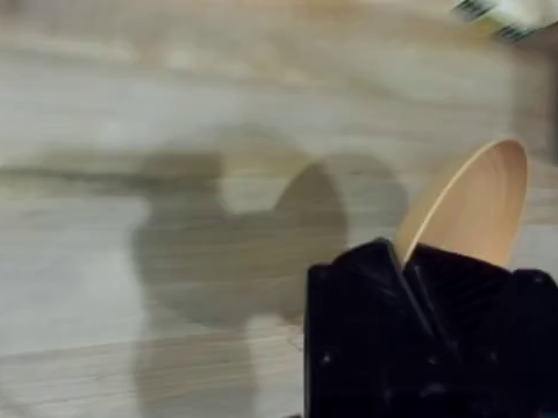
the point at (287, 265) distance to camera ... 15.8 inches.
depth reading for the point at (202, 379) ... 14.7 inches.
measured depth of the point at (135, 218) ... 14.1 inches.
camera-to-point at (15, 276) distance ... 13.0 inches.
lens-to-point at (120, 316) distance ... 13.9 inches.
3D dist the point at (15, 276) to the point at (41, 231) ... 1.5 inches.
